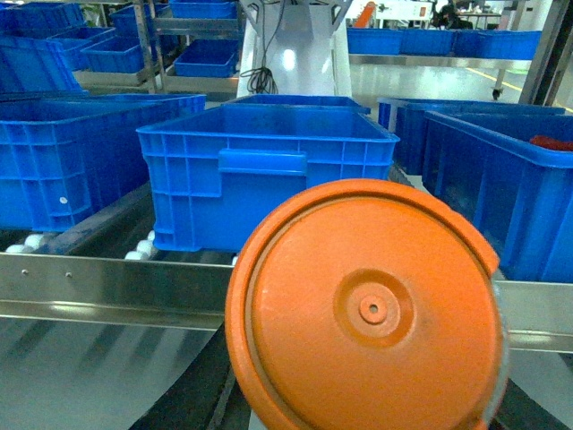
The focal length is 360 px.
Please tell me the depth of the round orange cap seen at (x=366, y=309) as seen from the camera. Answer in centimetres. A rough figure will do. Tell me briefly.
The round orange cap seen at (x=366, y=309) lies at roughly 6 centimetres from the camera.
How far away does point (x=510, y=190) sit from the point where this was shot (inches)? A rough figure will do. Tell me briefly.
Along the camera's viewing axis, point (x=510, y=190) is 17 inches out.
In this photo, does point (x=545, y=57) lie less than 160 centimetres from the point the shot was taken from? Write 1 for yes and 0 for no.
1
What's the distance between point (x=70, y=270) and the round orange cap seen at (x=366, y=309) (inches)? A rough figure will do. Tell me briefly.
distance from point (x=70, y=270) to the round orange cap seen at (x=366, y=309) is roughly 19 inches
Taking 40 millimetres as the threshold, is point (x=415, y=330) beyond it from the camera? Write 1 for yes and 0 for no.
1
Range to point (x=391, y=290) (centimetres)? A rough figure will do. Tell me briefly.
The z-distance from the camera to point (x=391, y=290) is 6 centimetres.
